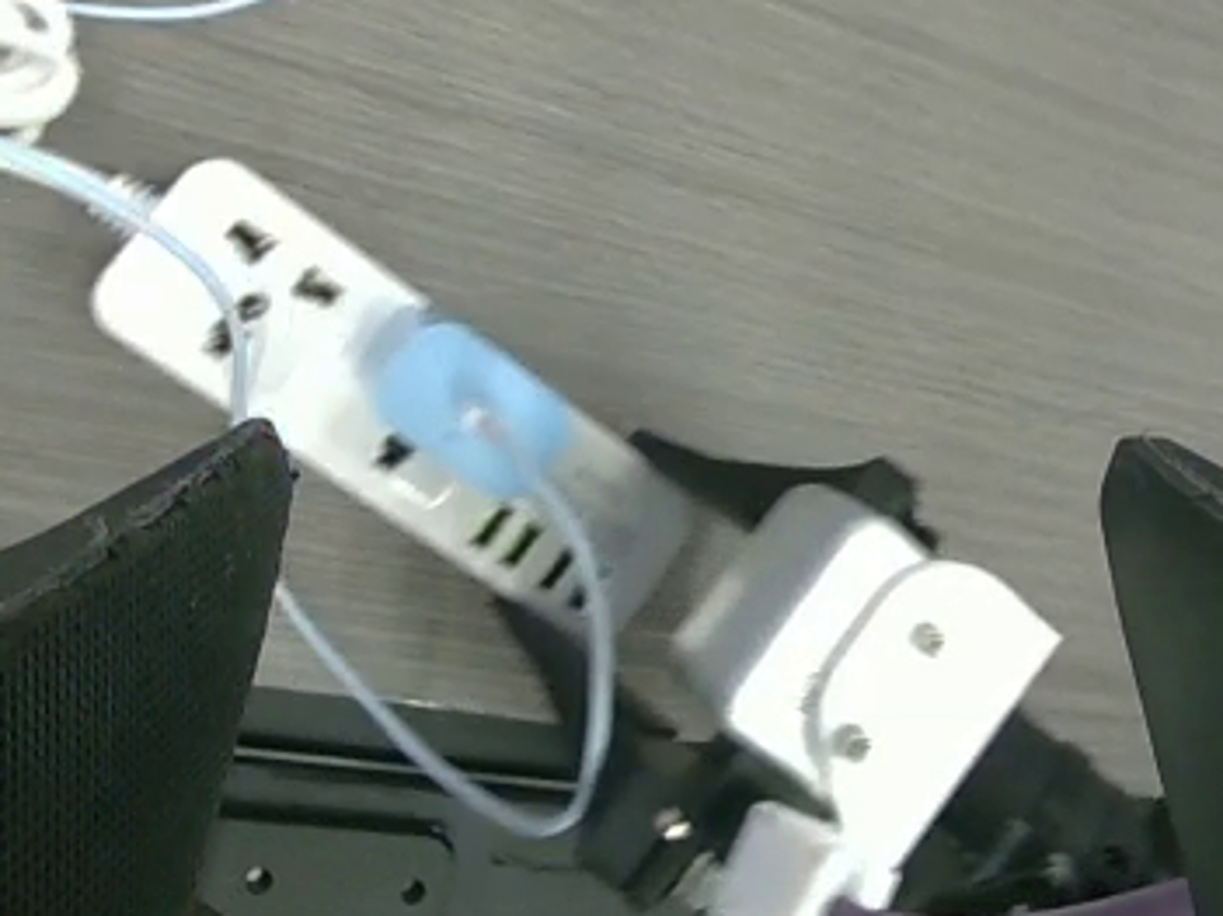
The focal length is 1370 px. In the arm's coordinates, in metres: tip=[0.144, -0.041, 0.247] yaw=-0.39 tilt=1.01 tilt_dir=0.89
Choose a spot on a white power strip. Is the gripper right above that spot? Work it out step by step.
White power strip: at (311, 297)
Spot straight below the gripper: (346, 415)
Offset right in the image ≈ -0.009 m
Offset up in the image ≈ 0.030 m
Image right, in the arm's axes = (cos(yaw), sin(yaw)) = (cos(-0.39), sin(-0.39)) = (0.925, -0.380)
Image up, in the arm's axes = (-sin(yaw), cos(yaw)) = (0.380, 0.925)
Move = offset right · image right + offset up · image up = -0.009 · (0.925, -0.380) + 0.030 · (0.380, 0.925) = (0.003, 0.031) m
Target = tip + move = (0.144, -0.041) + (0.003, 0.031) = (0.147, -0.010) m
Distance to move = √(0.003² + 0.031²) = 0.031 m
Lined up (within 0.02 m)? 0.031 ≥ 0.02, so no
